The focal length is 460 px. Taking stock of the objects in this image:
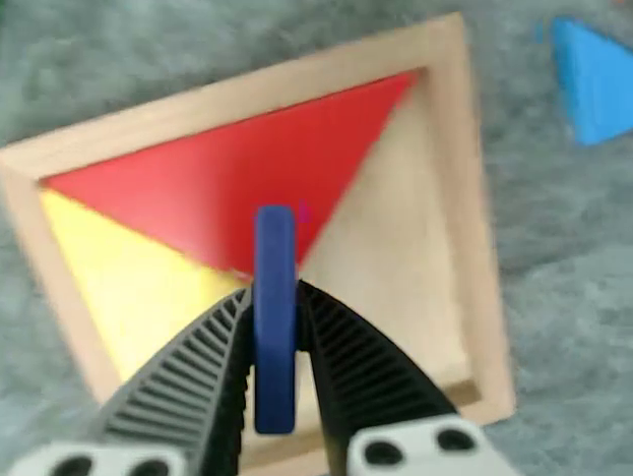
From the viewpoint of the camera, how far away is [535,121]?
12.1cm

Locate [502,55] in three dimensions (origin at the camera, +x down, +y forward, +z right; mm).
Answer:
(-45, 116, 46)

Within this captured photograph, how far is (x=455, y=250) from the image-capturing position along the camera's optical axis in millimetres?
129

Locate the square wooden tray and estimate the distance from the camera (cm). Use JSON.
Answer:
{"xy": [452, 147], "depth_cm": 12.1}

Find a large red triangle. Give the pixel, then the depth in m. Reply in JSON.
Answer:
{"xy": [234, 168], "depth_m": 0.119}

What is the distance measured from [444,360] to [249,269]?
6.5 cm

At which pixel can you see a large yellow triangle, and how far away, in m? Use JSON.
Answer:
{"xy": [142, 290], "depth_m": 0.130}

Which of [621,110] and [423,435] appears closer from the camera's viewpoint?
[423,435]

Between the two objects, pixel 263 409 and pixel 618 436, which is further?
pixel 618 436

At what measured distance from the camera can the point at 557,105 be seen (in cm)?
12.0

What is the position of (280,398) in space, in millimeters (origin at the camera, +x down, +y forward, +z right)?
(38, 108, -8)

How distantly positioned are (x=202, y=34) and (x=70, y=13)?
33 millimetres

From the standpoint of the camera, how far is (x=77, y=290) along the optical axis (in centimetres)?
13.0

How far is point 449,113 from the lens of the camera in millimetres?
119

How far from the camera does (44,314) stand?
0.134 metres

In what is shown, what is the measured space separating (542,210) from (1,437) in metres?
0.180

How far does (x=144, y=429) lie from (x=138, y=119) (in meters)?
0.075

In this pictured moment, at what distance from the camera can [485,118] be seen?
12.0 centimetres

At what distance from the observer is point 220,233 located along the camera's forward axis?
0.405 feet
